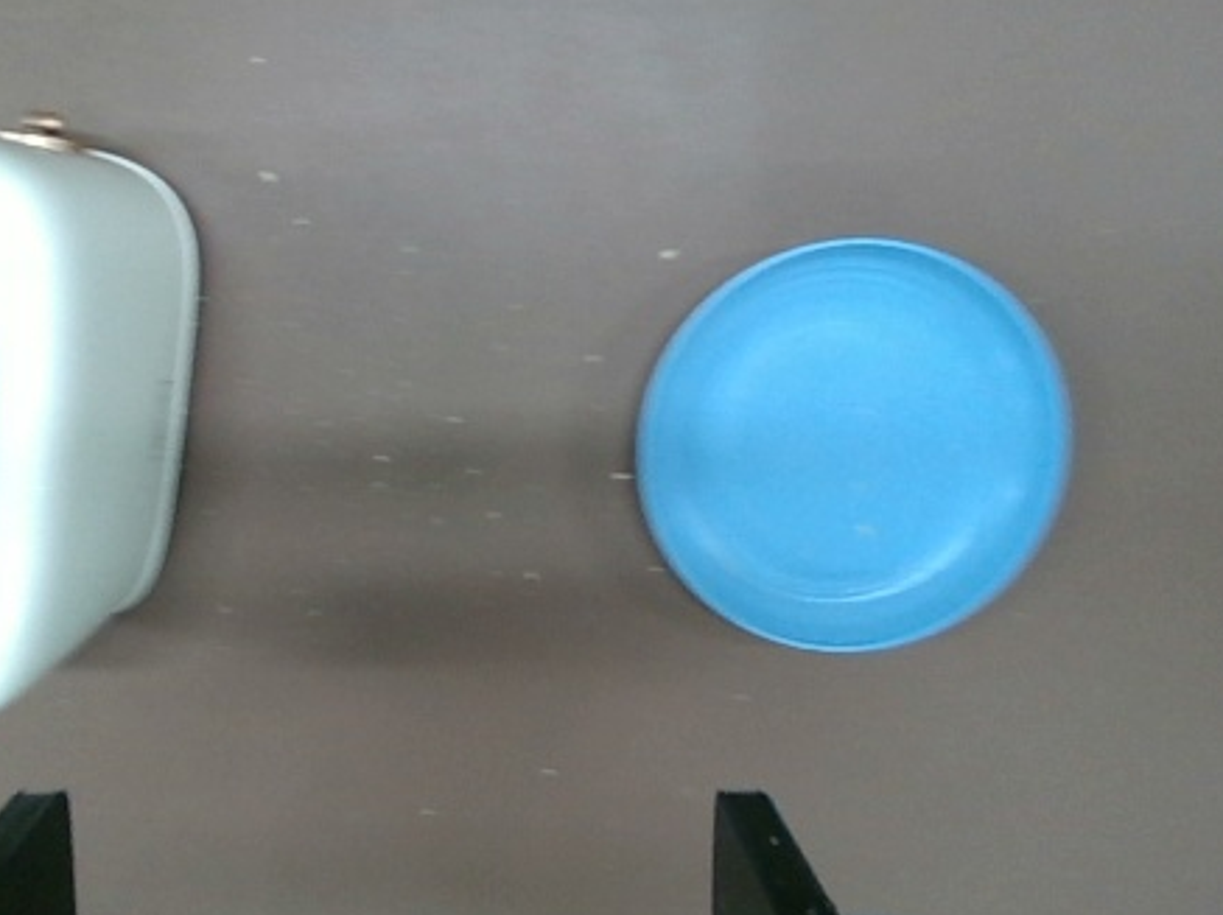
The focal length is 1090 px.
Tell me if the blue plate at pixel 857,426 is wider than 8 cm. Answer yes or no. yes
